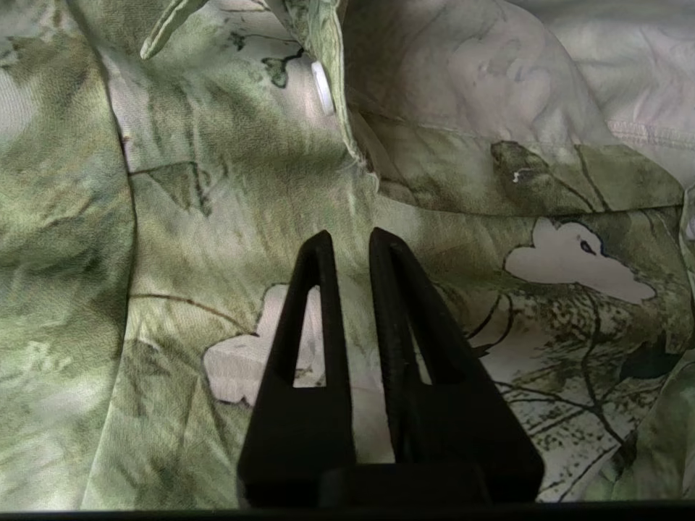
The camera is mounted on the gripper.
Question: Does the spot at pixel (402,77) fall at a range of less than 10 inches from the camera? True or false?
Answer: true

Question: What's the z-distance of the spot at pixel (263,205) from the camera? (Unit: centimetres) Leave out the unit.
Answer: 15.1

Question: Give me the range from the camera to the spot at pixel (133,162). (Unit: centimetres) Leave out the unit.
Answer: 13.5

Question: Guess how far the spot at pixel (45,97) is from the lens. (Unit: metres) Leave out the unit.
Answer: 0.121

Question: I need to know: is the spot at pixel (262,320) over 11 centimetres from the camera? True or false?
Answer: true

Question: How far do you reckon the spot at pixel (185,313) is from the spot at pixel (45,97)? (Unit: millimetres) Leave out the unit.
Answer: 71

